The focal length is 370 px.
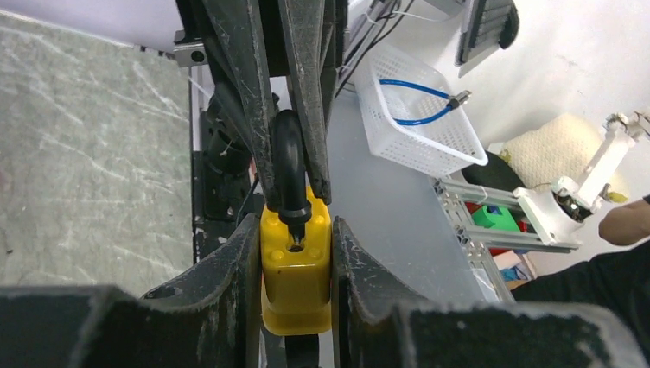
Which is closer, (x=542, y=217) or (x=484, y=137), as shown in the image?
(x=542, y=217)

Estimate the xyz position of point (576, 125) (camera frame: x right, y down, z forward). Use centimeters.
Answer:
(95.9, -22.2, 142.5)

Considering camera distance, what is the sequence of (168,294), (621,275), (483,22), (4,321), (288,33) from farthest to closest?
(621,275) → (483,22) → (288,33) → (168,294) → (4,321)

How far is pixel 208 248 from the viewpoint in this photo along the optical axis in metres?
0.460

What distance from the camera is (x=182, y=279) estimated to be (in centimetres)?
8.4

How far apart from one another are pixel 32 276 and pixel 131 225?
10.5 cm

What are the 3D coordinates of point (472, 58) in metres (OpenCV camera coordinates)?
(0.259, -0.221, 0.657)

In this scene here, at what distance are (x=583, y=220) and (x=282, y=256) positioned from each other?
0.967 meters

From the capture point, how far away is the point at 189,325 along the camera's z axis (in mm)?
50

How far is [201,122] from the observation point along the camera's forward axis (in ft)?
1.919

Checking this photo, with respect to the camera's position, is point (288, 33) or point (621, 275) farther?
point (621, 275)

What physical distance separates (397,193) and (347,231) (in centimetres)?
61.8

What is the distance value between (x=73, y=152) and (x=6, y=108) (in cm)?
9.4

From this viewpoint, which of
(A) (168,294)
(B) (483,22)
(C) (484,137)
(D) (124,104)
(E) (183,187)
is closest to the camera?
(A) (168,294)

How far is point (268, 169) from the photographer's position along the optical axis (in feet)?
0.376

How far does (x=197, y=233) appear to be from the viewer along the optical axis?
46.5 centimetres

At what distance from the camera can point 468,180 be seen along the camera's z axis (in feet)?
4.281

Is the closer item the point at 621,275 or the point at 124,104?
the point at 124,104

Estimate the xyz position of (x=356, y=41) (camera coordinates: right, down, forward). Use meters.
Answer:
(0.063, -0.288, 0.747)

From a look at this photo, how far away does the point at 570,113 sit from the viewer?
1634mm

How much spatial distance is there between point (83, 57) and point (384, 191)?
0.543 metres

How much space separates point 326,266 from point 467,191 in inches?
30.58

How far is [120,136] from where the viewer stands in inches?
19.46
